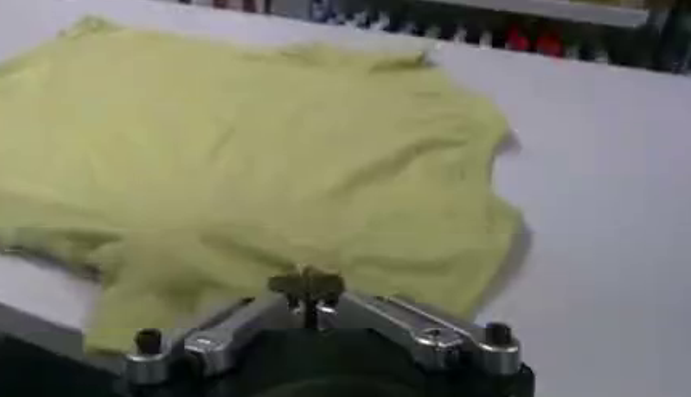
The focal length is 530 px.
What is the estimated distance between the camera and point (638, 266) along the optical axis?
1.149 ft

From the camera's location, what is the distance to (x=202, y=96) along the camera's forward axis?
0.50 meters

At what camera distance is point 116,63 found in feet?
1.82

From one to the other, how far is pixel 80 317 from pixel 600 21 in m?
1.37

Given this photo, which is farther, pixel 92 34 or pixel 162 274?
pixel 92 34

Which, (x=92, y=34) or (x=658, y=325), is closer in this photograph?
(x=658, y=325)

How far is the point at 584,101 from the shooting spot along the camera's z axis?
0.57 m

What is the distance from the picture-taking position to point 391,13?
1.58m

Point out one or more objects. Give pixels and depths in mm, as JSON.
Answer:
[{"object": "T-shirt", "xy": [225, 140], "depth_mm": 431}]

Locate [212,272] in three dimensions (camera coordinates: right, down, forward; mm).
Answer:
(-75, 41, 292)

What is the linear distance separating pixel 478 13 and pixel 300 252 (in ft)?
4.67

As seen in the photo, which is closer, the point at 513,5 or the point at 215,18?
the point at 215,18

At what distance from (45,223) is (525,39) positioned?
136.6cm

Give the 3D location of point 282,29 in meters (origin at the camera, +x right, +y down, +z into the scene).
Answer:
(-0.086, -0.231, 0.710)

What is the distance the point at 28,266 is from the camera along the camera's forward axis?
290mm

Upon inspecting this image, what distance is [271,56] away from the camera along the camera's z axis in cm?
60.1

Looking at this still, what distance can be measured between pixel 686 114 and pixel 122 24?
0.67 metres

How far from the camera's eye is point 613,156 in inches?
18.73
